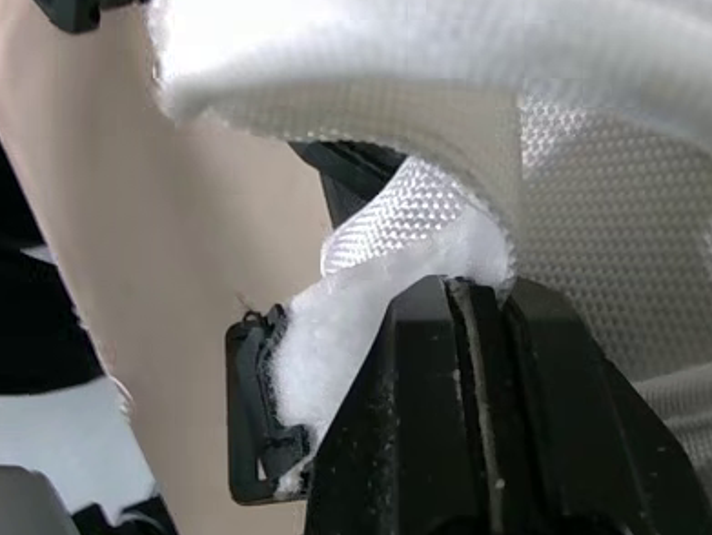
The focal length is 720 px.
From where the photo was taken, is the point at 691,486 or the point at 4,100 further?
the point at 4,100

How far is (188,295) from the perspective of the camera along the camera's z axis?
22.4 cm

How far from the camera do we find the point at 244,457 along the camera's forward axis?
4.44 inches

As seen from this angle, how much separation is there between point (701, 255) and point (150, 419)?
0.670ft

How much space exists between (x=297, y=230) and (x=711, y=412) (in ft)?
0.409

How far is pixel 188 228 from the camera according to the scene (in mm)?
221

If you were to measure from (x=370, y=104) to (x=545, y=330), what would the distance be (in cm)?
2.8

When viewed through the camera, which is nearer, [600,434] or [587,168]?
[600,434]

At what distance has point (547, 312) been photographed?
7.3cm

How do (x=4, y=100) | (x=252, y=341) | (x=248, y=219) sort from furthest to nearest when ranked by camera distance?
(x=4, y=100), (x=248, y=219), (x=252, y=341)

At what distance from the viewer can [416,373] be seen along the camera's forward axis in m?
0.067

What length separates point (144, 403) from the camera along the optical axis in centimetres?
24.8

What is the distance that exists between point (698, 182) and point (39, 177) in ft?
0.857

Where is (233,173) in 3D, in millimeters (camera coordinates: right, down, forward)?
(-35, -27, 203)

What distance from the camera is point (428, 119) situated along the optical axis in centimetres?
7.0

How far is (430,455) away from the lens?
0.198ft

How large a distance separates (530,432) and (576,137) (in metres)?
0.047

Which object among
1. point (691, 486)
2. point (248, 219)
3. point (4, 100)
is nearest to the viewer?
point (691, 486)

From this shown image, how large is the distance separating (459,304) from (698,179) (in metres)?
0.035

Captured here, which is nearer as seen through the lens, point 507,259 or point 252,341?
point 507,259

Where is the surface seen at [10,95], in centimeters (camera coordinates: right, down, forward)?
(-14.2, -7.1, 29.6)

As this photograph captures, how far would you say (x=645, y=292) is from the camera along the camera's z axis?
0.091 m

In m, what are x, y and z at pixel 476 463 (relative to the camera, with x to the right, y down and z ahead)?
(0.010, 0.016, 0.060)
